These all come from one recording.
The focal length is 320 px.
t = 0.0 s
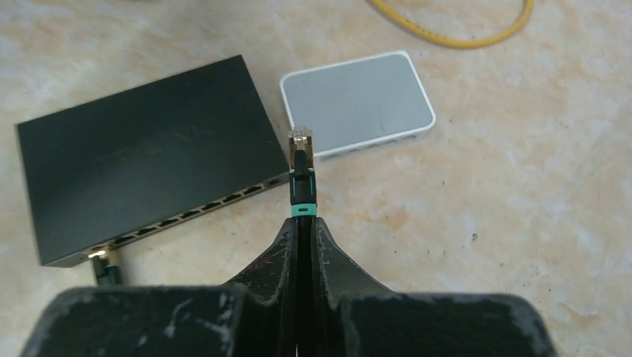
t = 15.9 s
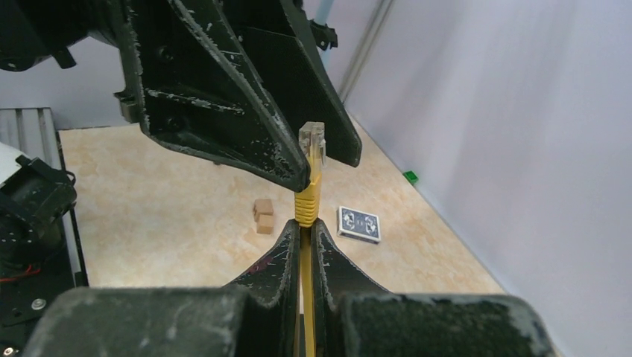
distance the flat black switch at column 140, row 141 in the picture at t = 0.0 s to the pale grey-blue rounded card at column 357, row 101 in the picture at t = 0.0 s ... 151 mm.
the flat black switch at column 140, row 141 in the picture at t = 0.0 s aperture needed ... 101 mm.
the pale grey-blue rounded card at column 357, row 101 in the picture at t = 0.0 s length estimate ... 104 mm.
